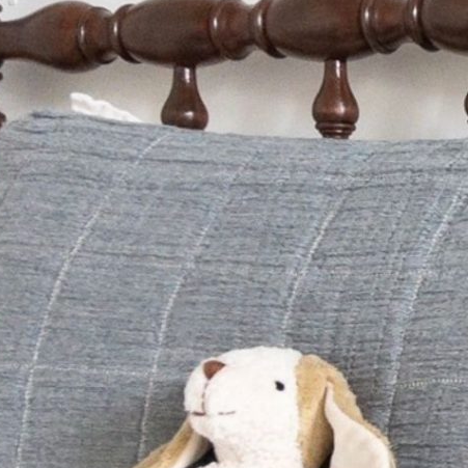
measured depth of the stuffed toy head:
5.8 ft
